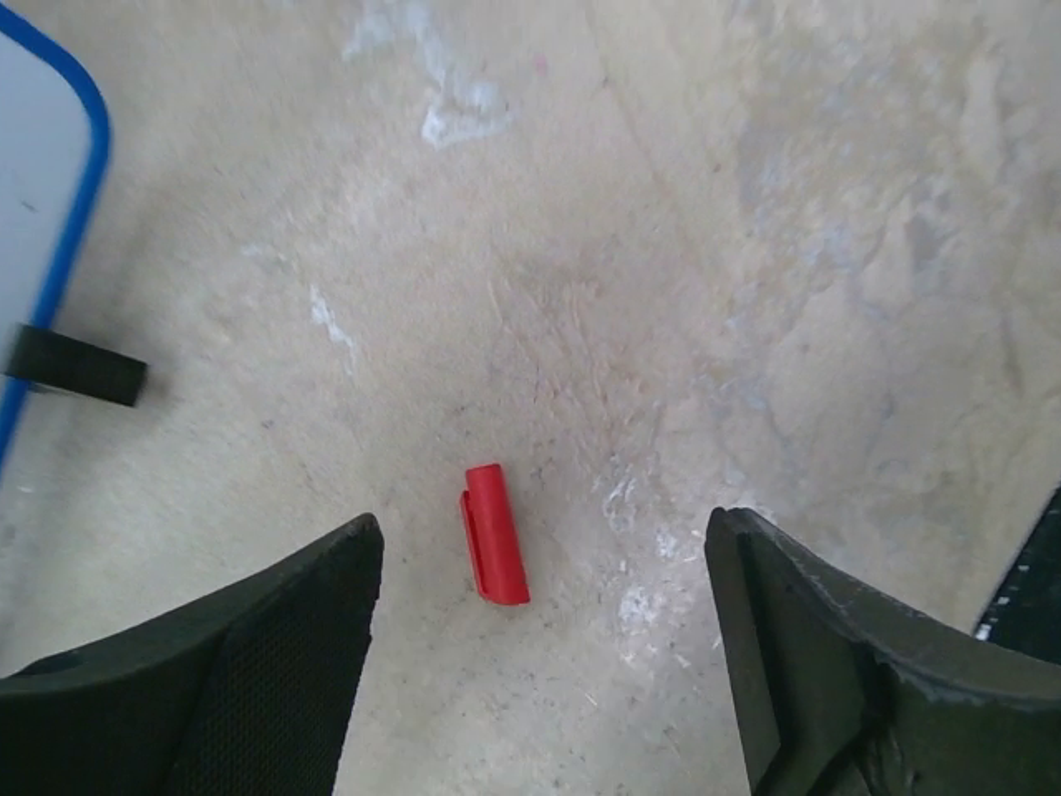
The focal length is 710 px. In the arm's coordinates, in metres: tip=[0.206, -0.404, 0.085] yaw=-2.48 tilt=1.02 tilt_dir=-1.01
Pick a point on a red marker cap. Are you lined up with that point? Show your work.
Red marker cap: at (499, 572)
Where the gripper would land if it went straight down: (528, 521)
Offset right in the picture ≈ -0.009 m
Offset up in the picture ≈ -0.015 m
Picture right, in the arm's axes = (cos(yaw), sin(yaw)) = (cos(-2.48), sin(-2.48)) = (-0.789, -0.614)
Picture up, in the arm's axes = (-sin(yaw), cos(yaw)) = (0.614, -0.789)
Move = offset right · picture right + offset up · picture up = -0.009 · (-0.789, -0.614) + (-0.015) · (0.614, -0.789) = (-0.002, 0.017) m
Target = tip + move = (0.206, -0.404) + (-0.002, 0.017) = (0.204, -0.387) m
Distance to move = √((-0.002)² + 0.017²) = 0.017 m
Lined up (within 0.02 m)? 0.017 < 0.02, so yes
